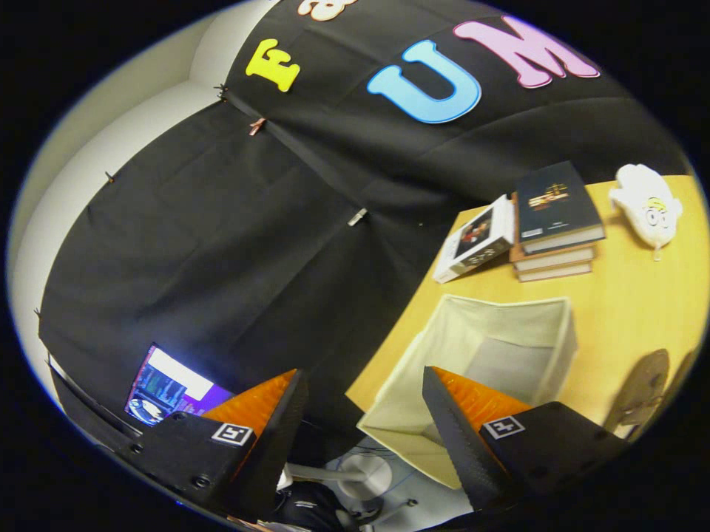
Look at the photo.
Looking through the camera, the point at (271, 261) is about 0.984 meters away.
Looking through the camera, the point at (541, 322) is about 0.247 meters away.
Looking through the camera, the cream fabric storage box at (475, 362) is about 0.391 meters away.
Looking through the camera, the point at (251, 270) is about 0.944 meters away.
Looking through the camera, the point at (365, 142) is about 0.868 meters away.
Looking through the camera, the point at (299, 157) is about 1.082 meters away.
